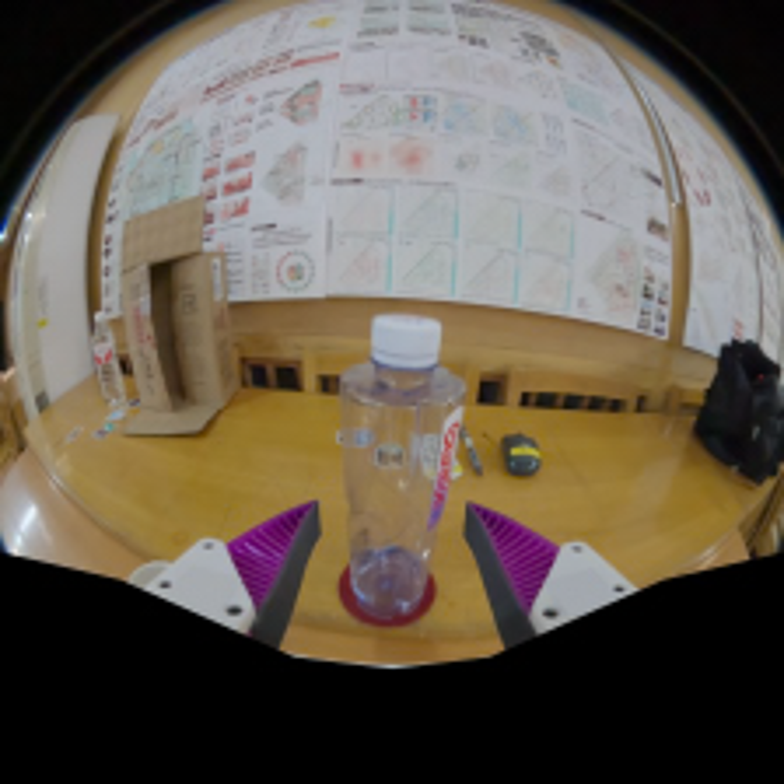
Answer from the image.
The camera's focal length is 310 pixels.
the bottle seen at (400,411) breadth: 5.4cm.
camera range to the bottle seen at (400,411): 13.0cm.
